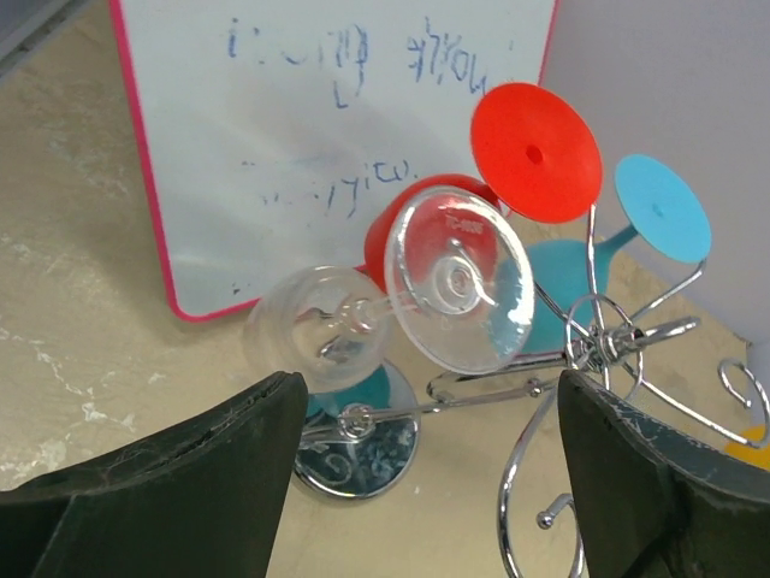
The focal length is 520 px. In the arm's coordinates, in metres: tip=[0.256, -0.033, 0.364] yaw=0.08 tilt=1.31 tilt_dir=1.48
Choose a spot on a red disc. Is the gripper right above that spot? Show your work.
Red disc: at (533, 139)
Where the gripper would land: (203, 475)
Error right in the image ≈ 0.066 m
Error up in the image ≈ 0.135 m
Image right, in the arm's axes = (cos(yaw), sin(yaw)) = (cos(0.08), sin(0.08)) = (0.997, 0.080)
Image up, in the arm's axes = (-sin(yaw), cos(yaw)) = (-0.080, 0.997)
Move = error right × image right + error up × image up = 0.066 × (0.997, 0.080) + 0.135 × (-0.080, 0.997) = (0.055, 0.140) m
New position = tip + move = (0.256, -0.033) + (0.055, 0.140) = (0.311, 0.107) m
Distance to move = √(0.055² + 0.140²) = 0.150 m
Lined up (within 0.02 m)? 0.150 ≥ 0.02, so no
